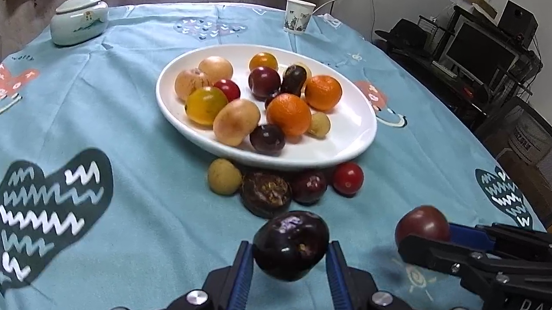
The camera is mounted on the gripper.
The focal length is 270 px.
- If the robot visits the yellowish fruit at [224, 176] first and then the dark plum, which way does it travel between them, left or right?
= right
- Would the centre of the photo get closer to the monitor if the monitor were nudged slightly leftward?
= yes
- Scanning this image left to right, as in English, would you reach the monitor before or after the centre?
= after
- Sweeping a sheet leftward across the whole view, which ends up covered first: the yellowish fruit at [224, 176] or the dark plum?
= the dark plum
